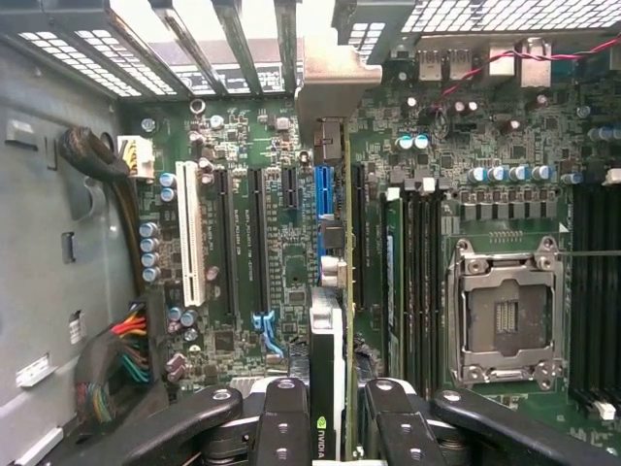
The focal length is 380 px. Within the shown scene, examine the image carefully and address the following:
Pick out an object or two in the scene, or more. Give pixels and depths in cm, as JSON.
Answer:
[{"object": "gpu", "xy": [328, 334], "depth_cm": 12.1}, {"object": "empty processor socket", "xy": [506, 310], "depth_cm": 24.5}]

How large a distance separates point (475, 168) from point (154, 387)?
226 mm

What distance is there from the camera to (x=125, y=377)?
203mm

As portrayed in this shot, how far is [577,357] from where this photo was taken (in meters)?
0.247

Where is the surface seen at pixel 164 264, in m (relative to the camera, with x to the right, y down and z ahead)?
(-0.091, 0.017, 0.238)

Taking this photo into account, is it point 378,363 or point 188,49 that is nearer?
point 188,49

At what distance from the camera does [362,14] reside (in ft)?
0.435

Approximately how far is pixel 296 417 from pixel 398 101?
200 millimetres

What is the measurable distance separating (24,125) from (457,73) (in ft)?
0.709

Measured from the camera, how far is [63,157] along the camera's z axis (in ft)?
0.562

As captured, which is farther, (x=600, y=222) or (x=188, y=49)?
(x=600, y=222)

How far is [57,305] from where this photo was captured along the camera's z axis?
169mm

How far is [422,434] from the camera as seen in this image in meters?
0.082

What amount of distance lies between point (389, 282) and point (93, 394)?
0.537ft

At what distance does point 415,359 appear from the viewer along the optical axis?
0.800ft

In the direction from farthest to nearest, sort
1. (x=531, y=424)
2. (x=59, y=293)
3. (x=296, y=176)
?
(x=296, y=176) → (x=59, y=293) → (x=531, y=424)

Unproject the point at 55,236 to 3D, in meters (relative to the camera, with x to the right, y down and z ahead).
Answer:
(-0.114, 0.000, 0.169)

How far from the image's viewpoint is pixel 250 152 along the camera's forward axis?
0.235 m
